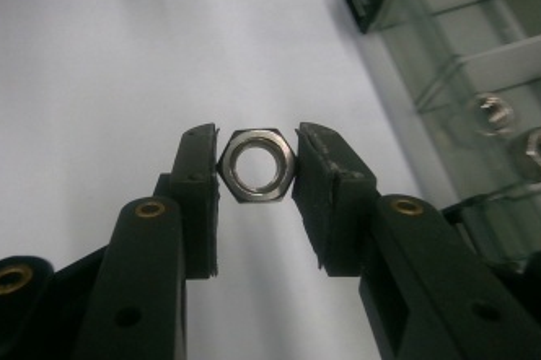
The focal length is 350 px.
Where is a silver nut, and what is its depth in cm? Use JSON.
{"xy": [264, 139], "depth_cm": 9.2}
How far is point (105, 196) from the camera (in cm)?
16.7
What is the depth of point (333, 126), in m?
0.17
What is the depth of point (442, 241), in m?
0.06
